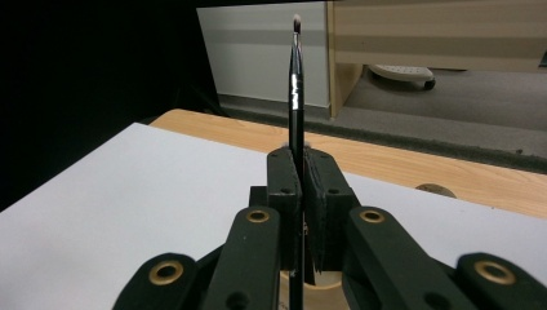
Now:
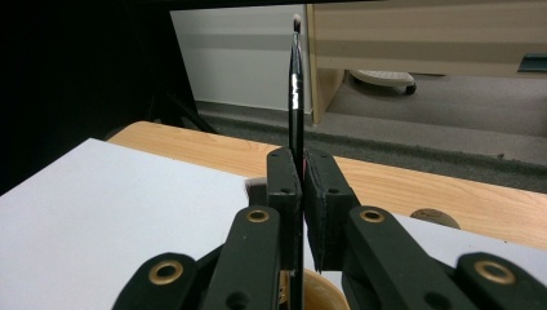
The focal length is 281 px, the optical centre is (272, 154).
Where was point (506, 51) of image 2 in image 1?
[528, 45]
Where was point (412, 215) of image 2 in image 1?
[415, 187]
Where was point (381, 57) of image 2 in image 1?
[399, 52]
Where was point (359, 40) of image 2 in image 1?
[378, 35]
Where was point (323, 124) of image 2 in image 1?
[340, 118]
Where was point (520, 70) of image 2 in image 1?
[541, 65]
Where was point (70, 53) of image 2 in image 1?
[105, 48]
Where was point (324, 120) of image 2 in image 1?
[341, 114]
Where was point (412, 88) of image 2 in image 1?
[431, 83]
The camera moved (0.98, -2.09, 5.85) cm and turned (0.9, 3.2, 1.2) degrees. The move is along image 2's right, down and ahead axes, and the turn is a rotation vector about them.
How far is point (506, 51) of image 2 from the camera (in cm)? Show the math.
Match in image 1: (528, 45)
Lens distortion: small
Without the rotation = (528, 45) rotated by (-0.9, -3.2, -1.2) degrees = (497, 50)
Disparity in x = 497 − 506 = -9 px, too small to triangulate
Depth ≈ 103.2 cm
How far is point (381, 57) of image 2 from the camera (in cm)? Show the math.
Match in image 1: (399, 52)
Lens distortion: small
Without the rotation = (399, 52) rotated by (-0.9, -3.2, -1.2) degrees = (378, 57)
Disparity in x = 378 − 381 = -3 px, too small to triangulate
Depth ≈ 123.7 cm
